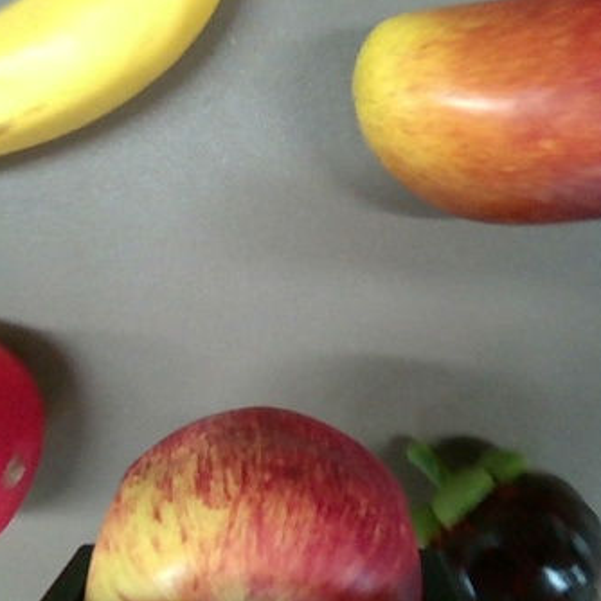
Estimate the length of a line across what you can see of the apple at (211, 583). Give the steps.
Real size ≈ 6.2 cm
Edges: (87, 583), (420, 583)
Size in the image = 420 − 87 = 333 px
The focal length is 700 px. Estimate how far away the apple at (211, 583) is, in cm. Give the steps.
Distance = focal length × real size ÷ size in the image = 700 × 6.2 ÷ 333 = 13.0 cm
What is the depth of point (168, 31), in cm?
19.8
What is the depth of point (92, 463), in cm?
26.1
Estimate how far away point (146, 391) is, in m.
0.25
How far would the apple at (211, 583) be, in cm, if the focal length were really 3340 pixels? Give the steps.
Distance = focal length × real size ÷ size in the image = 3340 × 6.2 ÷ 333 = 62.2 cm
